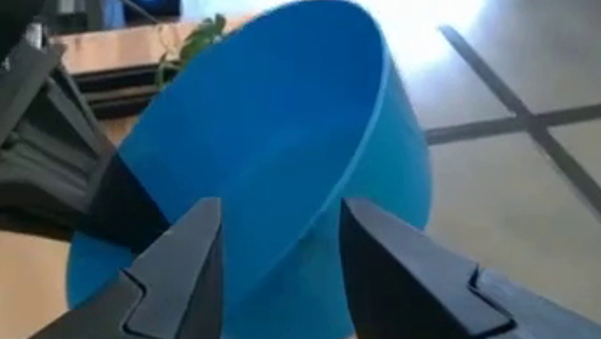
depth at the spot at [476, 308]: 2.7 inches
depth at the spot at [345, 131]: 7.9 inches
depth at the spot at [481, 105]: 81.9 inches
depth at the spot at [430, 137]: 76.6 inches
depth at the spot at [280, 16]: 8.0 inches
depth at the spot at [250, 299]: 5.2 inches
